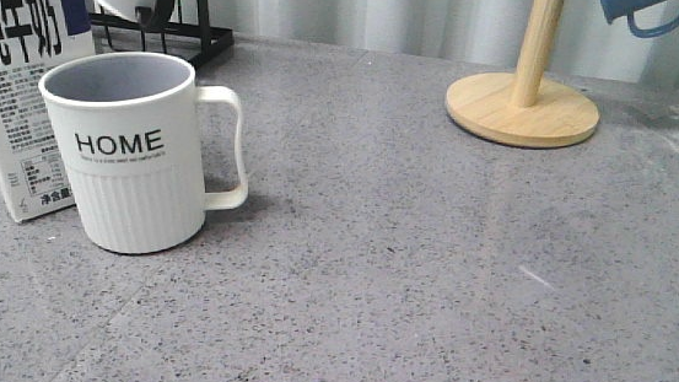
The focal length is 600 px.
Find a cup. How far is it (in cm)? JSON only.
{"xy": [120, 108], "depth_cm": 29.7}
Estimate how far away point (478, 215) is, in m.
0.396
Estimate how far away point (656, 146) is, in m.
0.474
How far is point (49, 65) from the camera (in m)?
0.347
